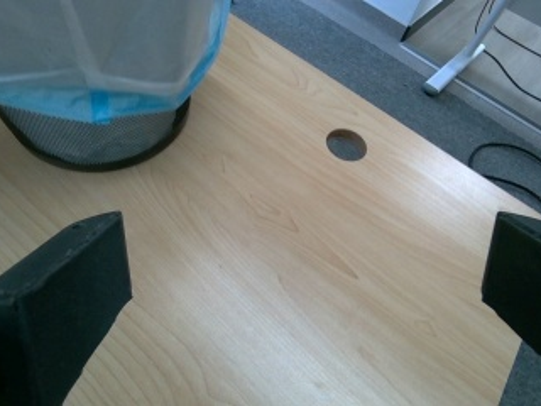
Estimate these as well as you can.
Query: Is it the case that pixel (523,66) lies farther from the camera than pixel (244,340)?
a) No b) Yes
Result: b)
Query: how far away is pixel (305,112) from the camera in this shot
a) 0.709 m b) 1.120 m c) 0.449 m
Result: c)
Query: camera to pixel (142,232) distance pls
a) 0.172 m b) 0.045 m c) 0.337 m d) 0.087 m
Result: c)
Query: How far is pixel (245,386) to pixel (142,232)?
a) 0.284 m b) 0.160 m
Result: b)
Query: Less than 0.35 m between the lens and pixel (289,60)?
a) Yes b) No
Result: b)
